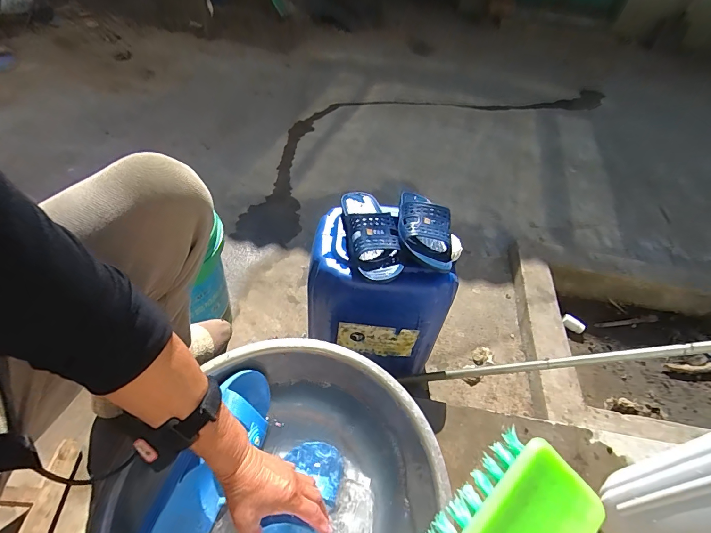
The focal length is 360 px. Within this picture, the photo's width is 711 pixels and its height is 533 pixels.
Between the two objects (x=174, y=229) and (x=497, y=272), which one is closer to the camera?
(x=174, y=229)

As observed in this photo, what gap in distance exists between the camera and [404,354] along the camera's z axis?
817 millimetres

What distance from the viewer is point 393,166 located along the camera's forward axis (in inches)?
66.79

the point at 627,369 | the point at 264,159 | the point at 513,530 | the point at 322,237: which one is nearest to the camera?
the point at 513,530

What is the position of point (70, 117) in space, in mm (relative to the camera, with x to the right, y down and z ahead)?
(-1435, -753, 1834)

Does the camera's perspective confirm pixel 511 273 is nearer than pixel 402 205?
No

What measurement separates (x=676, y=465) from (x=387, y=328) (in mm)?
464

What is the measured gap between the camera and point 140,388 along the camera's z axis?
13.25 inches

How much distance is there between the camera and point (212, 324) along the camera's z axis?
0.704 m

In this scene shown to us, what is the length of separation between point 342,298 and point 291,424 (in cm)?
23.9

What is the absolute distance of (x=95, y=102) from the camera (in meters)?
1.975

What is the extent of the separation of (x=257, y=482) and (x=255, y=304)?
77.4 centimetres

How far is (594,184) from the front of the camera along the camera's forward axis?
1.635 m

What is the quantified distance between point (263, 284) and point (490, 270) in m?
0.782

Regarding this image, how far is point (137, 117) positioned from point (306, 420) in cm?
199.5

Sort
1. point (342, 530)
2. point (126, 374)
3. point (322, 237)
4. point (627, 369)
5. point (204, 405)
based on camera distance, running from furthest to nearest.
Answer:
point (627, 369) → point (322, 237) → point (342, 530) → point (204, 405) → point (126, 374)

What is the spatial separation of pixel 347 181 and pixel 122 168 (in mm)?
1292

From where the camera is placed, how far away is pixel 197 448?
0.373 m

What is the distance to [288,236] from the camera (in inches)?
52.56

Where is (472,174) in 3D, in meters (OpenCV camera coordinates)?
(0.572, -0.447, 1.774)

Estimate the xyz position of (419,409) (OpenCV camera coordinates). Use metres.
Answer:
(0.092, 0.206, 0.524)

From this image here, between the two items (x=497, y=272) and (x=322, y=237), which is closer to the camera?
(x=322, y=237)

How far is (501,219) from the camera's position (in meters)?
1.552
